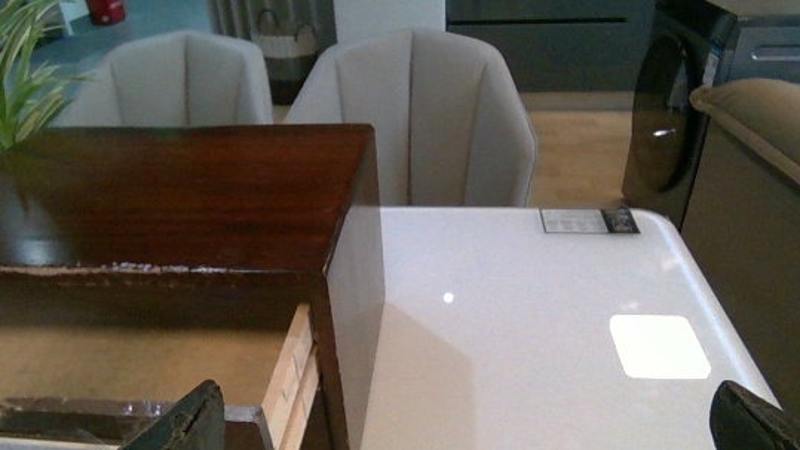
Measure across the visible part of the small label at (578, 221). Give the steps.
Physical size ≈ 13.4 cm
Edge pixels: (542, 222), (634, 220)
Size in the image = √((634 - 542)² + (222 - 220)²) = 92 px
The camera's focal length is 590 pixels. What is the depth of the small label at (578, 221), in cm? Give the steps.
Distance = focal length × physical size / size in the image = 590 × 13.4 / 92 = 85.9 cm
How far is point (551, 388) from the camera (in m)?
0.587
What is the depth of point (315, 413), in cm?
43.1
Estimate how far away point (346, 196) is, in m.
0.447
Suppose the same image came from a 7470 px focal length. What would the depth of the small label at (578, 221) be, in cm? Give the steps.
Distance = focal length × physical size / size in the image = 7470 × 13.4 / 92 = 1088.0 cm
